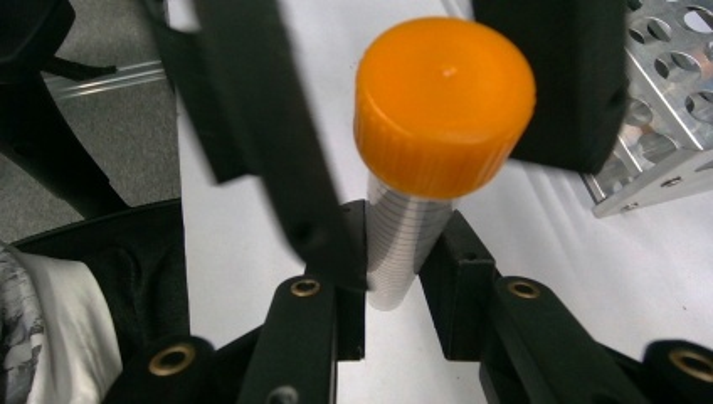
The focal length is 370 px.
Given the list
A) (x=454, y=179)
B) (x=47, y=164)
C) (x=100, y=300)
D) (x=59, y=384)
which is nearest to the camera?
(x=454, y=179)

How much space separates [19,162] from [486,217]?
453mm

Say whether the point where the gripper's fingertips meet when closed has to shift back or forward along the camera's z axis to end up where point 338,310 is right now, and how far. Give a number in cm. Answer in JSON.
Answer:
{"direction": "back", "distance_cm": 3.9}

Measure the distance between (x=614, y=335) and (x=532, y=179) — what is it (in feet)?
0.31

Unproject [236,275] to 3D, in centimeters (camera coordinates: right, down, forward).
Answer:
(-6.9, 4.2, 20.9)

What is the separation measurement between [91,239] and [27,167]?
0.10 meters

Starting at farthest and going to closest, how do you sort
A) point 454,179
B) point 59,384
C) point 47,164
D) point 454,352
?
point 47,164, point 59,384, point 454,352, point 454,179

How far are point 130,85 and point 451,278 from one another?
4.413 feet

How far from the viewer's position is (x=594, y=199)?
215 millimetres

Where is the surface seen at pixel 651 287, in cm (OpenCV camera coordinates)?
(15.9, 4.6, 19.5)

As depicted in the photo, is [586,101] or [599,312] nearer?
[586,101]

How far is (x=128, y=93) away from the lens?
1127mm

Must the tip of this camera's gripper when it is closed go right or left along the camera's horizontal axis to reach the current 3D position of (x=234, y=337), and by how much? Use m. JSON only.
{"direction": "left", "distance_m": 0.074}

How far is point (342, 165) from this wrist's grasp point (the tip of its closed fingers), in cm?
12.7

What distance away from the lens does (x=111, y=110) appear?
110.3cm

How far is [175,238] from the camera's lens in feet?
1.15

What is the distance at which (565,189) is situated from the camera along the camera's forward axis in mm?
221

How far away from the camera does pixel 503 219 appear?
0.21 meters

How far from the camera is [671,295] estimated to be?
7.61 inches

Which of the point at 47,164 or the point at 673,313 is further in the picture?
the point at 47,164

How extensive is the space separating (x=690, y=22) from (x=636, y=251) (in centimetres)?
11.7

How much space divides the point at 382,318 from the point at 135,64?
130.2 cm

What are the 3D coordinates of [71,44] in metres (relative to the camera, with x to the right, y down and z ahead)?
(-0.961, -0.530, 1.224)

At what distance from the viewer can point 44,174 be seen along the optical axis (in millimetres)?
389

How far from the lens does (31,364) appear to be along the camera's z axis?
247 millimetres

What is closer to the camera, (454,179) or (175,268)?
(454,179)

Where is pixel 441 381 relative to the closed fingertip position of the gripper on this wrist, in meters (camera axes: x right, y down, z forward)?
(0.034, 0.083, 0.070)
